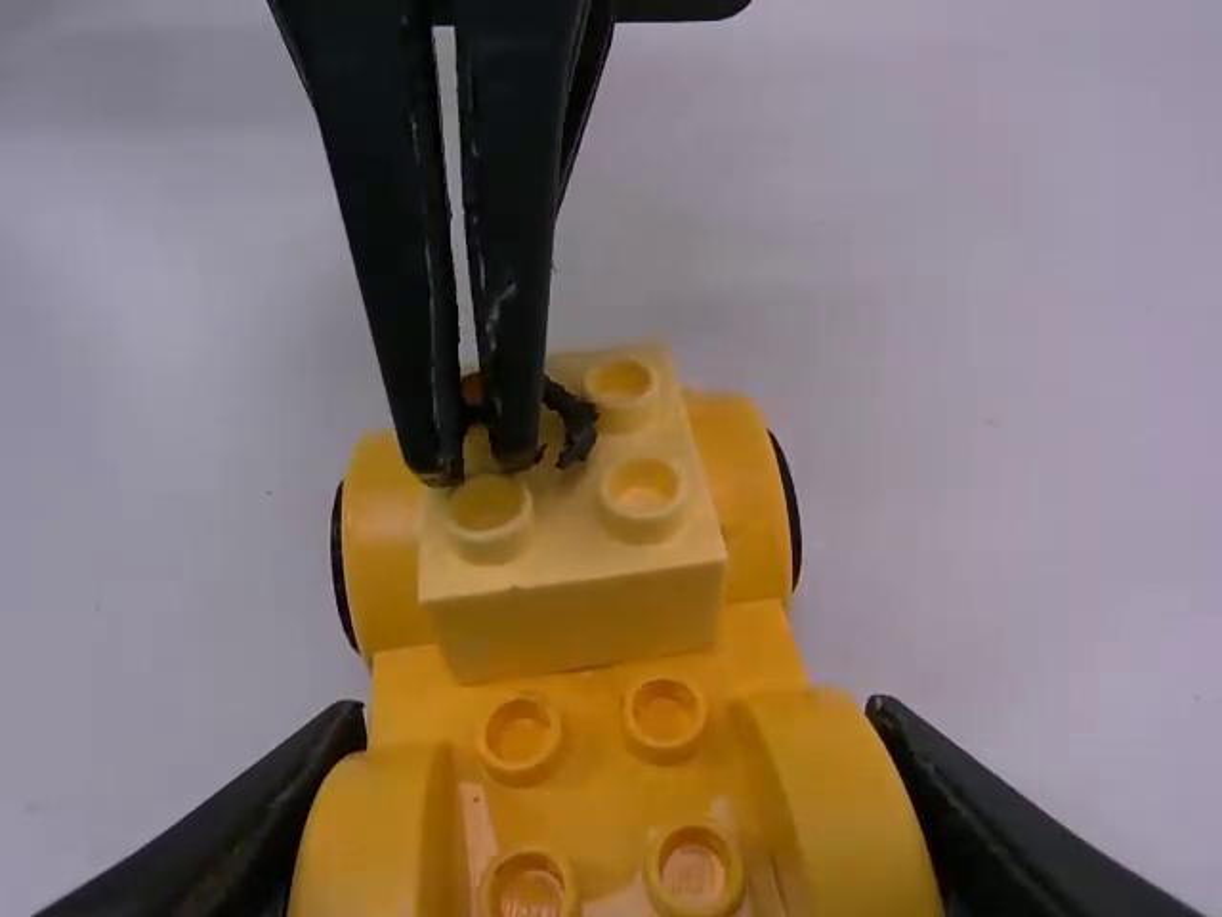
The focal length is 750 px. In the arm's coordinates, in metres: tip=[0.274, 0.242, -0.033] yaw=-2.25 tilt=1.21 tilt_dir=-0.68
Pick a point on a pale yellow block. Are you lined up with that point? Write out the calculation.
Pale yellow block: at (575, 633)
Spot straight below the gripper: (618, 742)
Gap right in the picture: about -0.005 m
Gap up in the picture: about 0.005 m
Picture right, in the arm's axes = (cos(yaw), sin(yaw)) = (cos(-2.25), sin(-2.25)) = (-0.628, -0.778)
Picture up, in the arm's axes = (-sin(yaw), cos(yaw)) = (0.778, -0.628)
Move = gap right * picture right + gap up * picture up = -0.005 * (-0.628, -0.778) + 0.005 * (0.778, -0.628) = (0.007, 0.001) m
Target = tip + move = (0.274, 0.242) + (0.007, 0.001) = (0.281, 0.243) m
Distance to move = sqrt(0.007^2 + 0.001^2) = 0.007 m
Lined up (within 0.02 m)? 0.007 < 0.02, so yes
